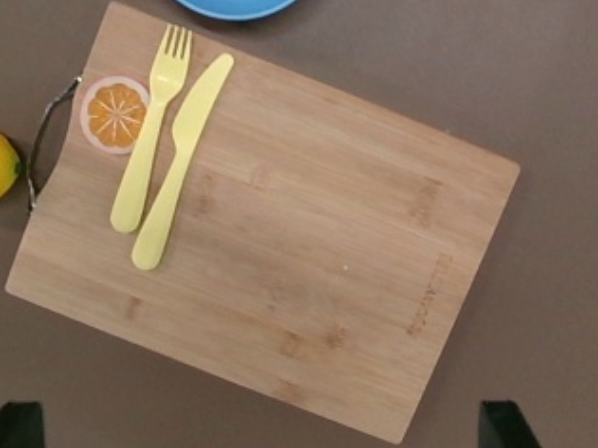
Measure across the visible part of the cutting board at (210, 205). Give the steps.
Actual size ≈ 32.3 cm
Edges: (62, 146), (461, 305)
Size in pixels = √((461 - 62)² + (305 - 146)²) = 430 px
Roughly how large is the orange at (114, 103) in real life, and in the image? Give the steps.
Actual size ≈ 5.4 cm
Edges: (100, 146), (123, 78)
Size in pixels = √((123 - 100)² + (146 - 78)²) = 72 px
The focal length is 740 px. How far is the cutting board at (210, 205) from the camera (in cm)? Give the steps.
Distance = focal length × actual size / size in pixels = 740 × 32.3 / 430 = 55.6 cm
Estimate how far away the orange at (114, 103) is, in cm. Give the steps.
Distance = focal length × actual size / size in pixels = 740 × 5.4 / 72 = 55.5 cm
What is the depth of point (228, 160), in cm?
54.8
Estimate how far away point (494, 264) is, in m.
0.569
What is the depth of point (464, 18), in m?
0.552
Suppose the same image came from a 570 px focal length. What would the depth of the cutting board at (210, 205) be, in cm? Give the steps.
Distance = focal length × actual size / size in pixels = 570 × 32.3 / 430 = 42.8 cm
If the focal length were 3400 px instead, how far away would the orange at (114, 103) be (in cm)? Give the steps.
Distance = focal length × actual size / size in pixels = 3400 × 5.4 / 72 = 255.0 cm
